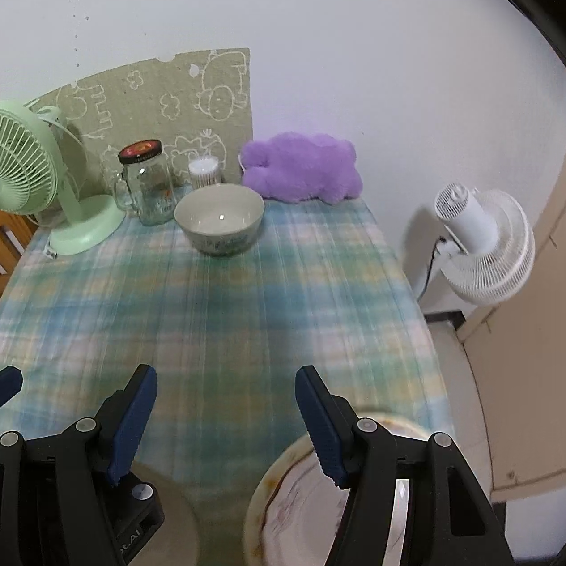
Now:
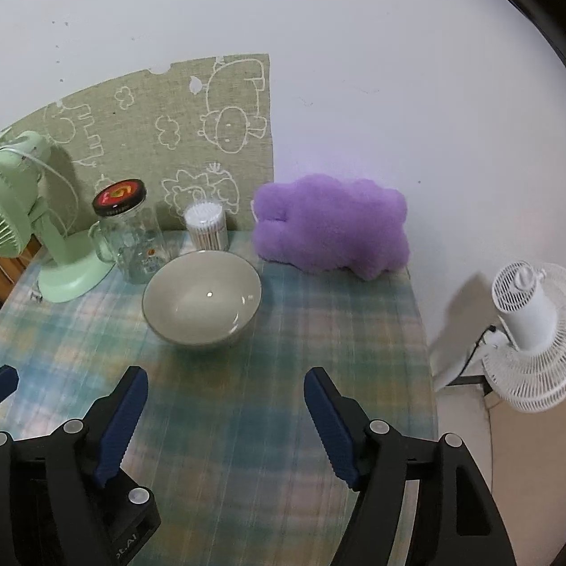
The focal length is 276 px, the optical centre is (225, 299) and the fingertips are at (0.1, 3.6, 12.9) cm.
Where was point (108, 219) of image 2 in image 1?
[133, 166]
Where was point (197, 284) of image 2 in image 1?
[212, 210]
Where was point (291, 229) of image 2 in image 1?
[272, 171]
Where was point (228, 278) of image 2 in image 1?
[235, 202]
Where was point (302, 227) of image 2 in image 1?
[281, 169]
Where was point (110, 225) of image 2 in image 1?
[135, 172]
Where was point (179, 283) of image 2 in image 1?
[198, 211]
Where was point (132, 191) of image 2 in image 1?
[152, 146]
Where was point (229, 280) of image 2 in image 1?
[236, 203]
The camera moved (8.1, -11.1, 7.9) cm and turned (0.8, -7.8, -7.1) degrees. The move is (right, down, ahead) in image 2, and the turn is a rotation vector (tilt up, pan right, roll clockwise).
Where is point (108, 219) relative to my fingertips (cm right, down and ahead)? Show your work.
In image 1: (133, 166)
Lens distortion: significant, but it mostly cancels in the depth
With the camera's turn undone = (133, 166) rotated by (-0.8, 7.8, 7.1) degrees = (190, 167)
Disparity in x = 190 - 108 = 82 px
Pixels from centre = 190 - 225 = -35 px
Depth = (focal length × move right - pixels from centre × move ahead) / disparity = (276 × 8.1 - (-35) × 7.9) / 82 = (2235.6 - (-276.5)) / 82 = 2512.1 / 82 = 30.6 cm
Right of the camera ≈ -14.2 cm
Down from the camera ≈ -9.9 cm
From the fingertips = (right, down, depth) - fingertips = (-14.2, -9.9, 30.6) - (0.1, 3.6, 12.9) = (-14.3, -13.5, 17.7) cm
Between the fingers? no
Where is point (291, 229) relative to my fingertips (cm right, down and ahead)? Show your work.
In image 1: (272, 171)
Lens distortion: too large to triangulate
Depth ≈ 34.6 cm
Right of the camera ≈ 8.6 cm
Down from the camera ≈ -9.2 cm
From the fingertips = (right, down, depth) - fingertips = (8.6, -9.2, 34.6) - (0.1, 3.6, 12.9) = (8.5, -12.8, 21.7) cm
Between the fingers? no
